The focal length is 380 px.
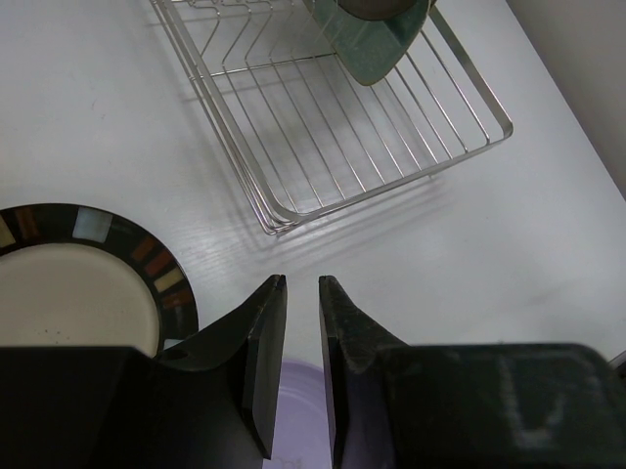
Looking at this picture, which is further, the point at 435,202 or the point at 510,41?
the point at 510,41

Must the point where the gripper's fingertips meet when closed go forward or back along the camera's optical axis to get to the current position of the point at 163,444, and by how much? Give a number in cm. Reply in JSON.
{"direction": "back", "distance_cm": 10.5}

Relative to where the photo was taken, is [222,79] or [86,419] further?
[222,79]

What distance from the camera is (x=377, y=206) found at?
1.515 ft

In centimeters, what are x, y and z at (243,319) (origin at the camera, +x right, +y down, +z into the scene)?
(-1.8, 2.0, 9.6)

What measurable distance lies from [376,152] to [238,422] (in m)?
0.452

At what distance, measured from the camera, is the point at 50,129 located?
362 millimetres

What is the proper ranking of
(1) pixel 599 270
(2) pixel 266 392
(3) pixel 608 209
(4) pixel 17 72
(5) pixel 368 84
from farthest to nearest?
1. (3) pixel 608 209
2. (1) pixel 599 270
3. (5) pixel 368 84
4. (4) pixel 17 72
5. (2) pixel 266 392

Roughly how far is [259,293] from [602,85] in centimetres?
80.6

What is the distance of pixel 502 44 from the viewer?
673 millimetres

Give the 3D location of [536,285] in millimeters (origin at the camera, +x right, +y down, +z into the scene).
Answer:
(294, 61, 506)

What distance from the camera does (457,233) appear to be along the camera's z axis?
0.490 m

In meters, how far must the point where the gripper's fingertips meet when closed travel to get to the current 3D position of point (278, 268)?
0.247

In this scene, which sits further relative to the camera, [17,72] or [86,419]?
[17,72]

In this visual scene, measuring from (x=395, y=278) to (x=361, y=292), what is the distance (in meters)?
0.048

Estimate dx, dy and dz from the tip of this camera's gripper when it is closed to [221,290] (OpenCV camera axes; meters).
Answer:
(-0.085, 0.032, 0.218)

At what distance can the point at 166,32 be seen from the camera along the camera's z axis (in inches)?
17.38

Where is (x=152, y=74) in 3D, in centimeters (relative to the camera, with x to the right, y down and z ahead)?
(-18.0, -18.2, 41.7)

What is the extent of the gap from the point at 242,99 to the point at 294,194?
133mm

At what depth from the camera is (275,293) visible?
12.0 centimetres

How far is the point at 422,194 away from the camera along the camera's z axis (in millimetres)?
492

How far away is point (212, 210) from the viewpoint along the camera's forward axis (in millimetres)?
390

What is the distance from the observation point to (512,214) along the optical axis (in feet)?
1.758

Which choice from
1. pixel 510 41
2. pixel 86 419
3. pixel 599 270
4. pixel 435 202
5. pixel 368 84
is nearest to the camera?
pixel 86 419

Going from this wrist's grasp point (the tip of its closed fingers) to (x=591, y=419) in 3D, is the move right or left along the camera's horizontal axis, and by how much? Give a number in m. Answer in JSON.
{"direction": "right", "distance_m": 0.028}

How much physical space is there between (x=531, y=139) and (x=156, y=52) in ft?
1.837

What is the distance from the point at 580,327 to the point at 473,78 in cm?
35.8
